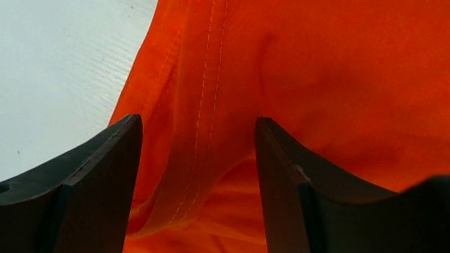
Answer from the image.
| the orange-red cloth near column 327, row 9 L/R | right |
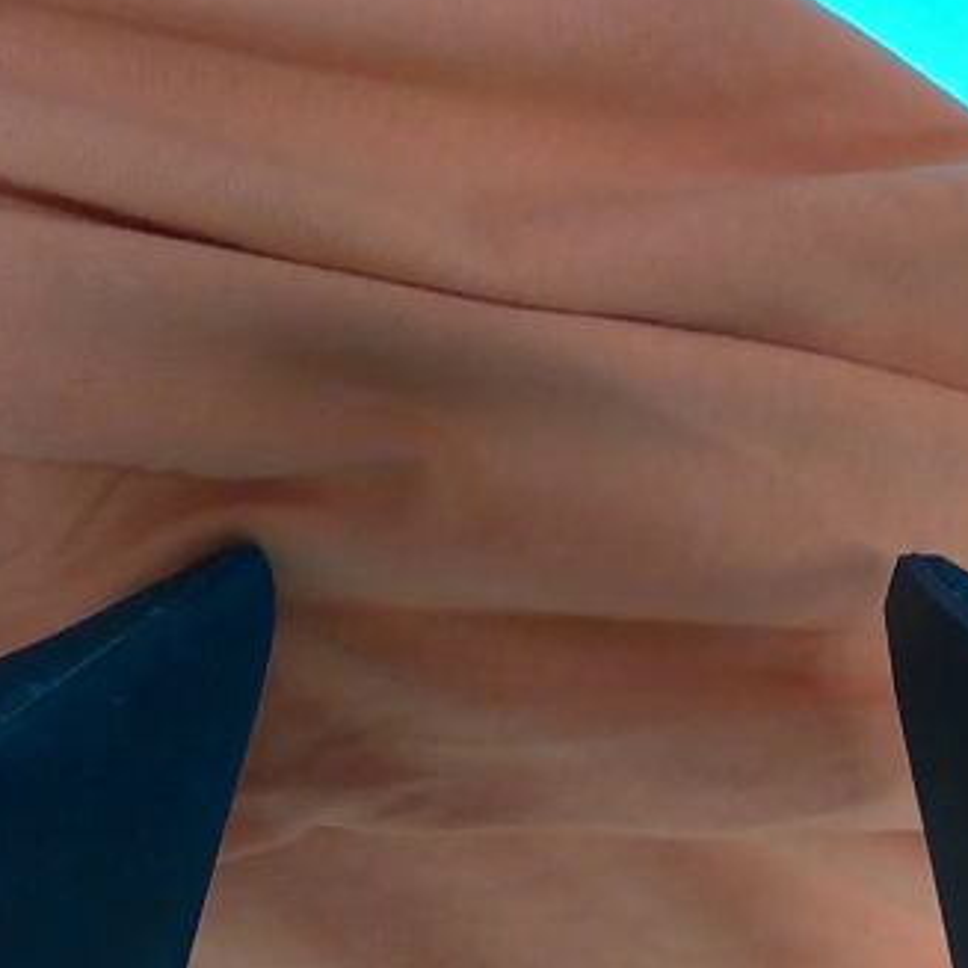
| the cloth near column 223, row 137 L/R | left |
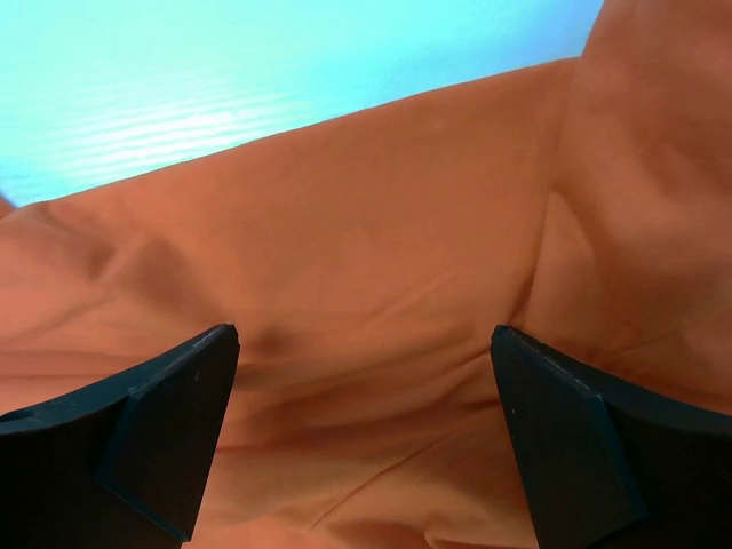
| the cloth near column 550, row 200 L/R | right |
